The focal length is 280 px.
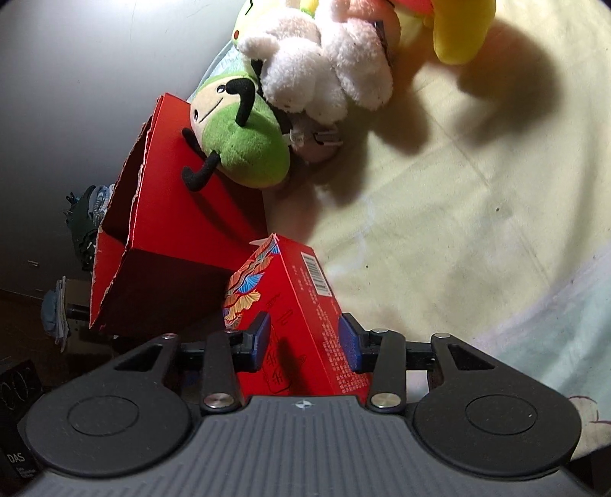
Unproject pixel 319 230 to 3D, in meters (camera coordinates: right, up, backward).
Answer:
(0.012, 0.014, -0.230)

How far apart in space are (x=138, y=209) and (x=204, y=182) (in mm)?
58

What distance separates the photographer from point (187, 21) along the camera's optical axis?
18.29 inches

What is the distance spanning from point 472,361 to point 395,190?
0.463ft

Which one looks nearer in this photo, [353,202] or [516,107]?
[516,107]

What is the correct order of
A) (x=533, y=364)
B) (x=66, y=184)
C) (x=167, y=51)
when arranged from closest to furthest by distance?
(x=533, y=364)
(x=167, y=51)
(x=66, y=184)

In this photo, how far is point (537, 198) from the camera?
0.389 feet

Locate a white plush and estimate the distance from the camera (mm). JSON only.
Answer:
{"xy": [317, 65], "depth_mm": 169}

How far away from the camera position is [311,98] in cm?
17.8

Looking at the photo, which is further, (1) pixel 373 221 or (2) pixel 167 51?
(2) pixel 167 51

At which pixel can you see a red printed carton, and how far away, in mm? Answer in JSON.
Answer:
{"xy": [302, 317], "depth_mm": 141}

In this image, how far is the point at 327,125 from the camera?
210mm

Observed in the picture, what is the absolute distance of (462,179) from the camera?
0.509 feet

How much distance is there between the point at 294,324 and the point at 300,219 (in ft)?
0.407

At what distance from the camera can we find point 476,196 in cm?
14.7

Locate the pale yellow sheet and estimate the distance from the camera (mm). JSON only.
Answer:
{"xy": [477, 229], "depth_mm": 143}

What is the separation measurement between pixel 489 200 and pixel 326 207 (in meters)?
0.129

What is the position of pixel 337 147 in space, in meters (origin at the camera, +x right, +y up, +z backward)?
(0.028, 0.085, -0.230)

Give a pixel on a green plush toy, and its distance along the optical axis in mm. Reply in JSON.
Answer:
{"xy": [241, 145], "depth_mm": 197}

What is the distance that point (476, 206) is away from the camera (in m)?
0.146

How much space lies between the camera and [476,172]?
0.149 meters
